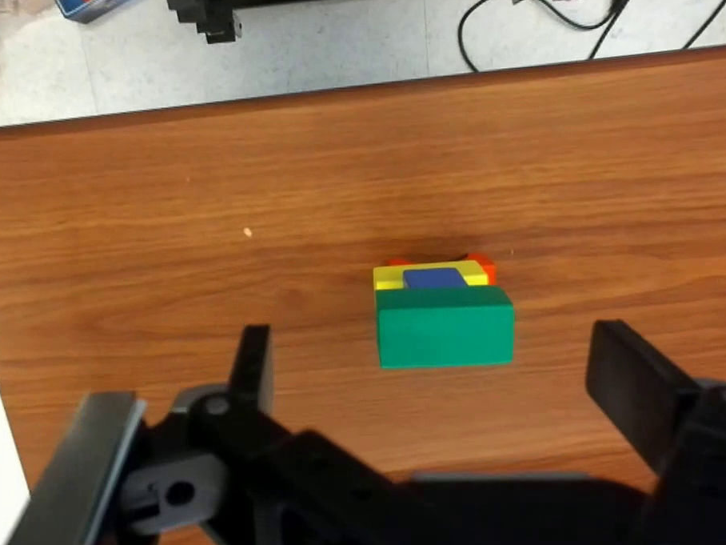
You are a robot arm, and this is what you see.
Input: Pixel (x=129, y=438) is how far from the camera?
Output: 99 mm.
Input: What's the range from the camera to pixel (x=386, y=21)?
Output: 1076 mm.
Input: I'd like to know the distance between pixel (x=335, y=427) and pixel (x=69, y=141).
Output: 261 mm.
